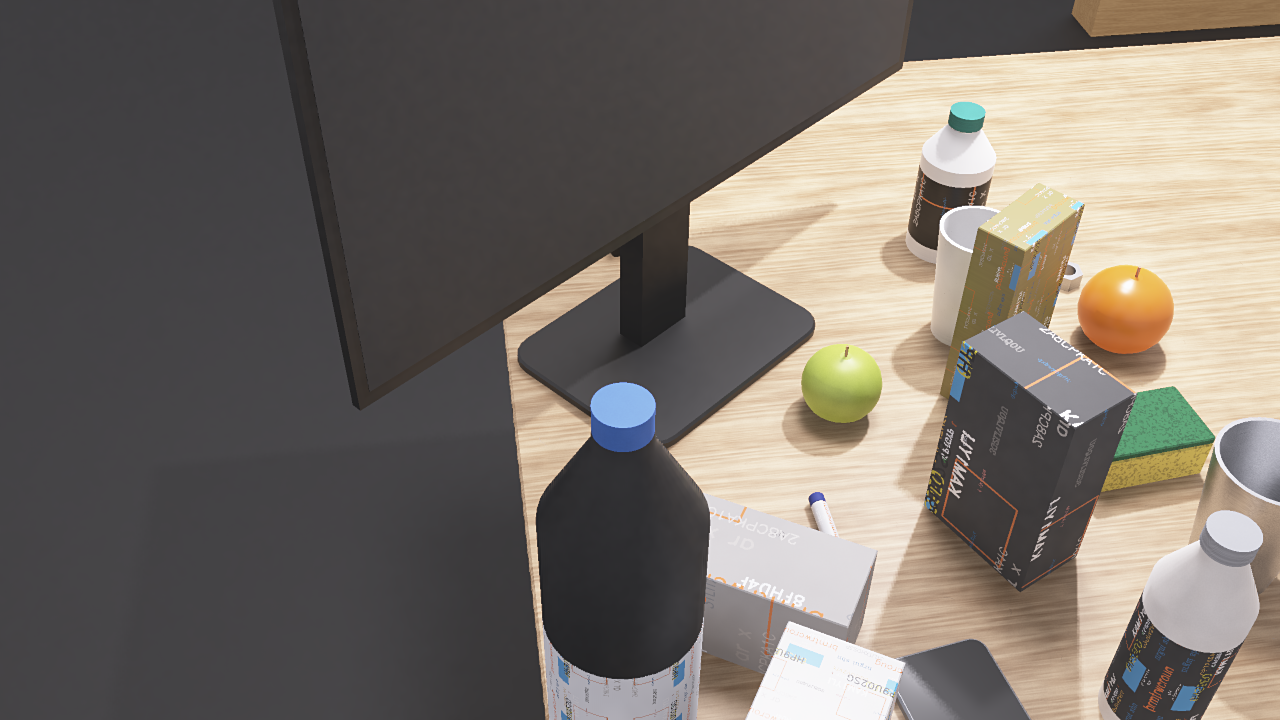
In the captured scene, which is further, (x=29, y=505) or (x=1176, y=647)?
(x=29, y=505)

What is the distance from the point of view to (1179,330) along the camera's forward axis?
111.1cm

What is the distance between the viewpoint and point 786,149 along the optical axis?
51.78 inches

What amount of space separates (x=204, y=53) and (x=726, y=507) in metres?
2.42

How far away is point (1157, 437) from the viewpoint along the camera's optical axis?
0.96m

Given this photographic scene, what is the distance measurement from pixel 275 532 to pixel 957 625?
123.6cm

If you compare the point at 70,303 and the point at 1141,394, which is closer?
the point at 1141,394

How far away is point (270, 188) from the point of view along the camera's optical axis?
2501 millimetres

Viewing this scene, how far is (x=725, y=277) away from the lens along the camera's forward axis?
114.3cm

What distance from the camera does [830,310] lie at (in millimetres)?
1127

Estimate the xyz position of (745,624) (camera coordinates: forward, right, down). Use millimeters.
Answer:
(822, 68, 170)

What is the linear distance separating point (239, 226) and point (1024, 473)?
188.6 centimetres

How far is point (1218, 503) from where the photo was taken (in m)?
0.86

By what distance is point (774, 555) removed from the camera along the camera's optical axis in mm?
822

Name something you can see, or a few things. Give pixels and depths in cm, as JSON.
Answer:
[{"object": "box", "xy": [1025, 447], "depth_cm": 83.6}]

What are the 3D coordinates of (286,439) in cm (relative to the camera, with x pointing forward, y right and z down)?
(200.1, -55.1, 12.4)

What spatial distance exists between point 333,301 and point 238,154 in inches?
76.98

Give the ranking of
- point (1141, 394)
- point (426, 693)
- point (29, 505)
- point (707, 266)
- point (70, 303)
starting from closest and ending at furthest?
point (1141, 394) < point (707, 266) < point (426, 693) < point (29, 505) < point (70, 303)
